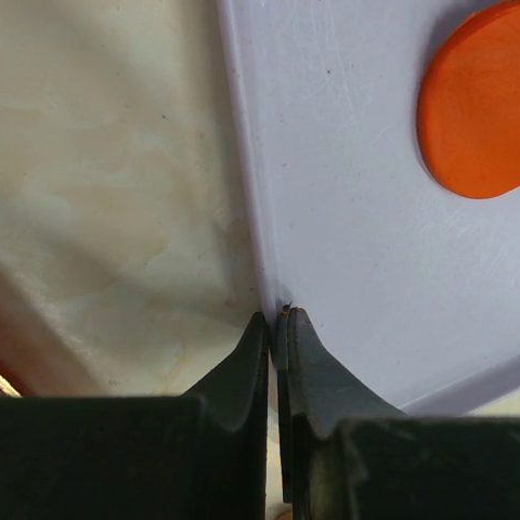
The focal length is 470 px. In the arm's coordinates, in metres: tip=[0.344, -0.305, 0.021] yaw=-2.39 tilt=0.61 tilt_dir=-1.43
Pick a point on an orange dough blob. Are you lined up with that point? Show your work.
Orange dough blob: at (515, 100)
Going straight down, the gripper lands at: (276, 314)
Gap right in the image ≈ 0.071 m
Gap up in the image ≈ 0.067 m
Image right, in the arm's axes = (cos(yaw), sin(yaw)) = (cos(-2.39), sin(-2.39)) = (-0.731, -0.683)
Image up, in the arm's axes = (-sin(yaw), cos(yaw)) = (0.683, -0.731)
Move = gap right × image right + gap up × image up = 0.071 × (-0.731, -0.683) + 0.067 × (0.683, -0.731) = (-0.006, -0.097) m
New position = tip + move = (0.344, -0.305) + (-0.006, -0.097) = (0.338, -0.402) m
Length of the move = √((-0.006)² + (-0.097)²) = 0.097 m
Lined up (within 0.02 m)? 0.097 ≥ 0.02, so no
